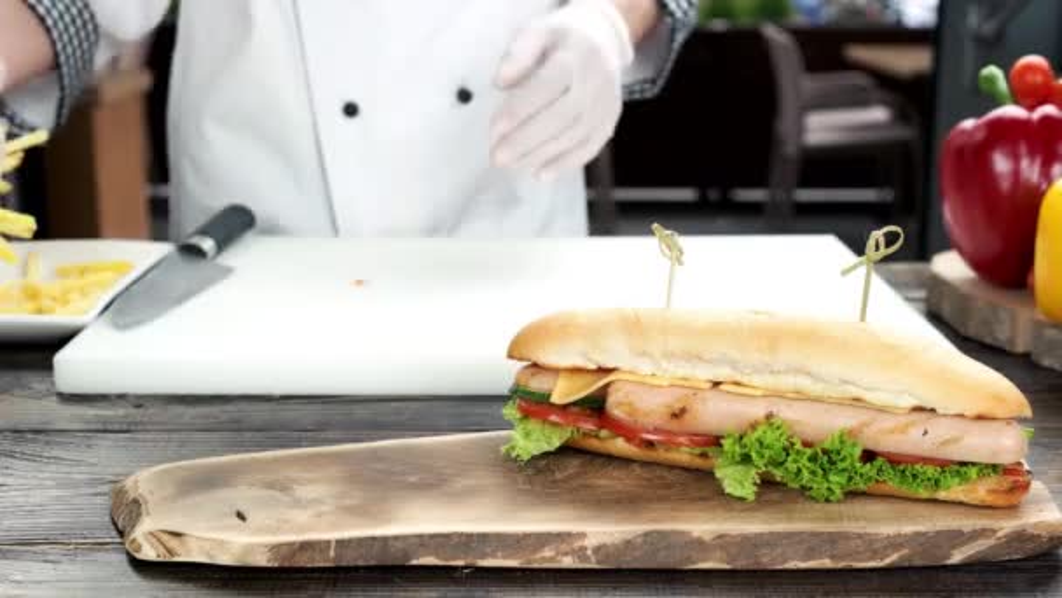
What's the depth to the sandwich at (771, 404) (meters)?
1.139 m
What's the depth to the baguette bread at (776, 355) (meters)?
1.146 m
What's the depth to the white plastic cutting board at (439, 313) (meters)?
1.434 m
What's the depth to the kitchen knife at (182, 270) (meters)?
1.509 m
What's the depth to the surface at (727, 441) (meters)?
1.126 m
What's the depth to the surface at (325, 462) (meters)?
1.166 m
